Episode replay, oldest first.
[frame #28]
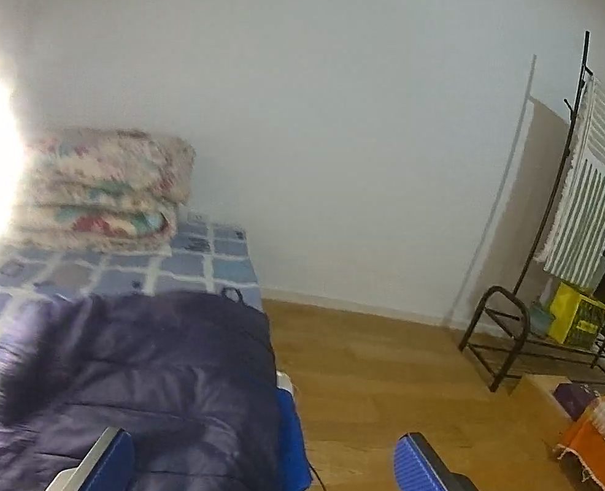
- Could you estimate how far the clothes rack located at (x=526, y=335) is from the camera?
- 1.30 m.
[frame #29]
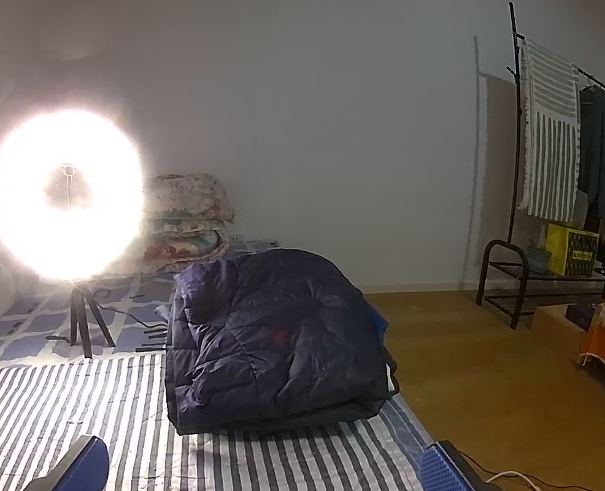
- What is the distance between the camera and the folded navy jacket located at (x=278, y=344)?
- 0.46 m.
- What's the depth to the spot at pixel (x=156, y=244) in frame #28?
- 1.00 m.
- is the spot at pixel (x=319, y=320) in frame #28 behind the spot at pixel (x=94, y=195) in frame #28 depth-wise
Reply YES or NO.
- YES.
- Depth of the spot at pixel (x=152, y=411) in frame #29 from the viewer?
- 0.49 m.
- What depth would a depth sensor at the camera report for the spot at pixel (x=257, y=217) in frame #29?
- 1.71 m.
